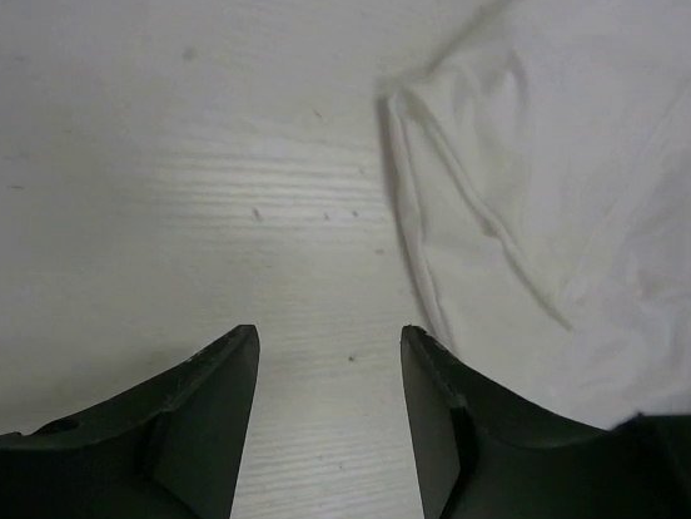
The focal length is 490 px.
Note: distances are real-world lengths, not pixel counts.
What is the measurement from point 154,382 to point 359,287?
0.12 m

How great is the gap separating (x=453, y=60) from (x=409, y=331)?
0.513 ft

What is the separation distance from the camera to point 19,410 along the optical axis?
15.8cm

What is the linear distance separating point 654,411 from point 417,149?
0.23 m

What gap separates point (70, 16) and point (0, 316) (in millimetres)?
105

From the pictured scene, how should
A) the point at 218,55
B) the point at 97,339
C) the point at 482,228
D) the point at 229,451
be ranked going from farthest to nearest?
the point at 482,228 > the point at 218,55 > the point at 97,339 > the point at 229,451

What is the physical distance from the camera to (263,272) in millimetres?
196

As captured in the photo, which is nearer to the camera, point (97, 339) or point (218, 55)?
point (97, 339)

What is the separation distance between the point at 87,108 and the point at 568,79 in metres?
0.24

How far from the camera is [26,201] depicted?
0.16 m

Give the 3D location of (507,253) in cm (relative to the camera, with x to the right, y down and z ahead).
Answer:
(8.3, -0.3, 25.0)

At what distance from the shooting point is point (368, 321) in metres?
0.21

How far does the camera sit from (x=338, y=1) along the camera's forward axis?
21.4cm

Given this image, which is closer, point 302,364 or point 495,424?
point 495,424

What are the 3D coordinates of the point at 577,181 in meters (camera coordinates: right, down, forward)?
(0.129, -0.043, 0.273)

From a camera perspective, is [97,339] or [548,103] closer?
[97,339]

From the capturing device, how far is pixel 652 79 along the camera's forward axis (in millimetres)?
304

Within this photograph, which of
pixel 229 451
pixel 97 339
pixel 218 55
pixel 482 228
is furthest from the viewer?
pixel 482 228

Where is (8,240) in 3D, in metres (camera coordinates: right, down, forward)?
(-0.112, -0.006, 0.160)

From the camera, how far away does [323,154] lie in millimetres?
209

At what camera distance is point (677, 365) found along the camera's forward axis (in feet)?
1.01

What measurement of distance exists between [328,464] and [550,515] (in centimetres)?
16.7

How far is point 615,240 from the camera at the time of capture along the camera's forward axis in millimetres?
285
